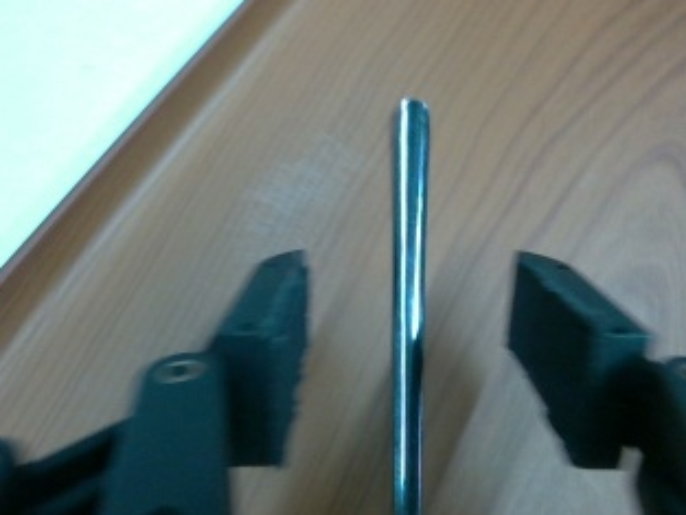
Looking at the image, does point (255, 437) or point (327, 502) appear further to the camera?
point (327, 502)

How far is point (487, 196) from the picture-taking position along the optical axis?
140mm

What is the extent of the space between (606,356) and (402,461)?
0.200 feet

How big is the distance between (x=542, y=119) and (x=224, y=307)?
0.115 meters

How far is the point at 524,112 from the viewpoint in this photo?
153 mm

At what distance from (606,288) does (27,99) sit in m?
0.186

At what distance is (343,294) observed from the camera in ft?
0.420

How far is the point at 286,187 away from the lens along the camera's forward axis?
0.141m

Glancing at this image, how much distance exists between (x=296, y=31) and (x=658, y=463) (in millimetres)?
158

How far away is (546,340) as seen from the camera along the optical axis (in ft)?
0.266

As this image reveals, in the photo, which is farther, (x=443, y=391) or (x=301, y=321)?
(x=443, y=391)

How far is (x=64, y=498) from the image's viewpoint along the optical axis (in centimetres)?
6.1

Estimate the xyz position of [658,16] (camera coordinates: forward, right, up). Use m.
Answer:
(0.172, 0.119, 0.091)

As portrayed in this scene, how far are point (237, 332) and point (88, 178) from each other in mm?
85

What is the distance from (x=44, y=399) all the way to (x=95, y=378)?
0.039 feet

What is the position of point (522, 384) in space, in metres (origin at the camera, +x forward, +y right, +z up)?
(0.119, 0.046, -0.033)

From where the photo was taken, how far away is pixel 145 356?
0.121m

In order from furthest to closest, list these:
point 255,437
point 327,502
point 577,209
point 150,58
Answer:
point 150,58 → point 577,209 → point 327,502 → point 255,437

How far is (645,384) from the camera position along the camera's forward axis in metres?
0.067

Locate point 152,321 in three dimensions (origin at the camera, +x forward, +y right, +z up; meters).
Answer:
(0.125, -0.049, -0.016)

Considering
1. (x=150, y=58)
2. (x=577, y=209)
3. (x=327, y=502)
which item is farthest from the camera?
(x=150, y=58)

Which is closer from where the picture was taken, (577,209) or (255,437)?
(255,437)

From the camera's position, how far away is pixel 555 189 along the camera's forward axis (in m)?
0.142
